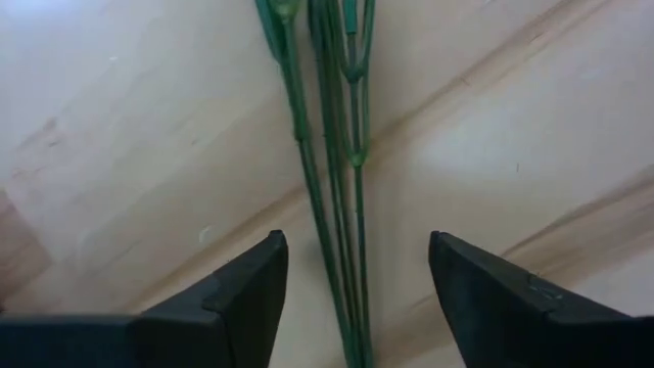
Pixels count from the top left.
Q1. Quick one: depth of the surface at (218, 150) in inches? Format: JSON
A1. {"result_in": 4.6}

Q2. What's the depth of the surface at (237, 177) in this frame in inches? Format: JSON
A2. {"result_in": 4.6}

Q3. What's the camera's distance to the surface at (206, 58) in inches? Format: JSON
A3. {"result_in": 4.5}

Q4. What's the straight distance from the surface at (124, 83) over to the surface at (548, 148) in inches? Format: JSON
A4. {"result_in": 5.8}

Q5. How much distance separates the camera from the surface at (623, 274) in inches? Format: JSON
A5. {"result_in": 4.1}

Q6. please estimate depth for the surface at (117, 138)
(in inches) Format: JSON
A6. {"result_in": 4.8}

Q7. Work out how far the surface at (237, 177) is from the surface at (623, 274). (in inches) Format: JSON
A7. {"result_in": 5.2}

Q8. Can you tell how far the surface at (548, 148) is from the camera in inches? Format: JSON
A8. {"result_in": 4.1}

